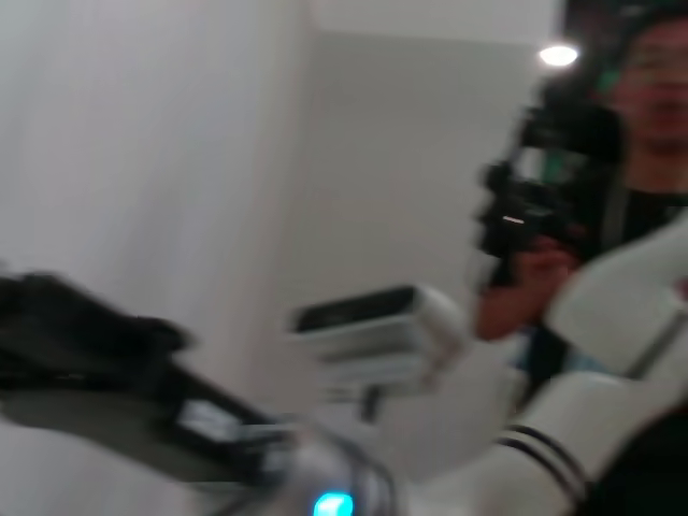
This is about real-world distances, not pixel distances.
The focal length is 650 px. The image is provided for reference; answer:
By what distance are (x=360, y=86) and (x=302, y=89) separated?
0.695ft

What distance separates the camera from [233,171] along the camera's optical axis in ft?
4.178

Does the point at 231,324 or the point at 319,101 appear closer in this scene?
the point at 231,324

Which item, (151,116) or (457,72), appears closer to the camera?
(151,116)

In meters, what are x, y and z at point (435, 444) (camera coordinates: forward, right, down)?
(1.514, 0.227, 0.423)

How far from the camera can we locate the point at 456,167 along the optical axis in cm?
177.6

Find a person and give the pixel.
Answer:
[602, 173]

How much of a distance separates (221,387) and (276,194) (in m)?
0.497

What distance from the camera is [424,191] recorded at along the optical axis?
1767 millimetres

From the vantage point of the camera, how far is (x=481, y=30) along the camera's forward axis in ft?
6.156

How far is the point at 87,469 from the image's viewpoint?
880 millimetres

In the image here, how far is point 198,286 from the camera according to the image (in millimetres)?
1176

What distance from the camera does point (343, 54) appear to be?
6.240 feet

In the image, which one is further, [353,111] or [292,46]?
[353,111]

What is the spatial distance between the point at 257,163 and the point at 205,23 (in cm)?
41.3

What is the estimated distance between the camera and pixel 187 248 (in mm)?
1098

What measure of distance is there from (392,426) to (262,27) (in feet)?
3.059

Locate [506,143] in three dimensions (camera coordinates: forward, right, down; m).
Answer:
(1.783, 0.460, -0.319)
